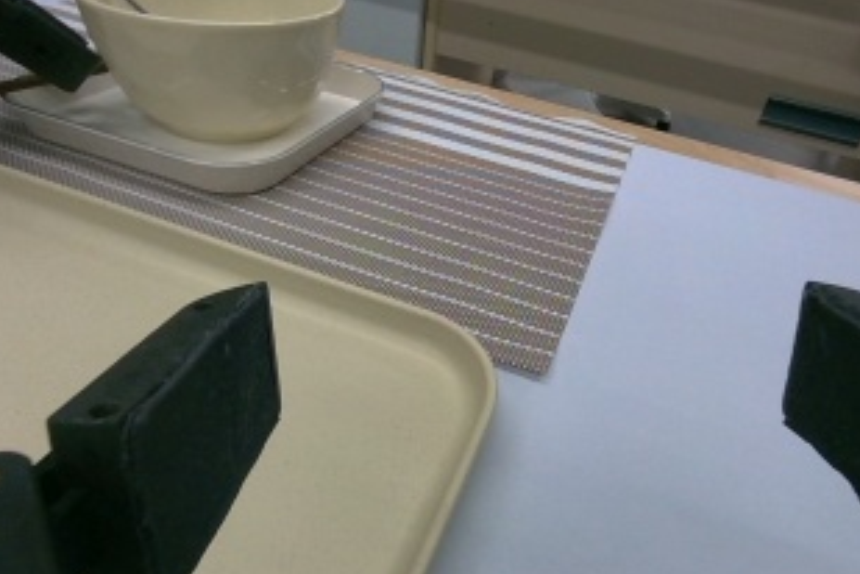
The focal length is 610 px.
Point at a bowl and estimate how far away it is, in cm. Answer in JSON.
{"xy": [218, 59], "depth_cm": 25.7}
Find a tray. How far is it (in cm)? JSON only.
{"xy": [40, 277], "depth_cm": 20.6}
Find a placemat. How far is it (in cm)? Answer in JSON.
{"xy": [446, 210], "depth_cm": 28.5}
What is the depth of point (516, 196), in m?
0.308
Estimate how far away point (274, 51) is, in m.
0.266
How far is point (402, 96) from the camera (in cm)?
39.9
